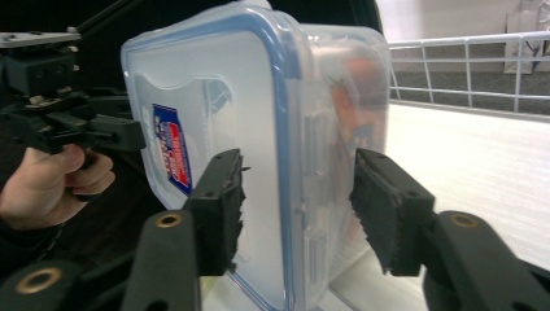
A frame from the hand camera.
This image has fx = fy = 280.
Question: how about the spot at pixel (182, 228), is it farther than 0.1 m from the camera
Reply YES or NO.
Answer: NO

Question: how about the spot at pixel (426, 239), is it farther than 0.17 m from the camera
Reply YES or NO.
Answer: NO

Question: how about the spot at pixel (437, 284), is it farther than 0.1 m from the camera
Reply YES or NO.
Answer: NO

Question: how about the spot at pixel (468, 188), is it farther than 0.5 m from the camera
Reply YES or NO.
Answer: NO

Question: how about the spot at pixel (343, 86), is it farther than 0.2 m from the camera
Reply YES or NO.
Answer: NO

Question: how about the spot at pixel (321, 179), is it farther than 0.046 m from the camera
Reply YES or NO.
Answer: YES

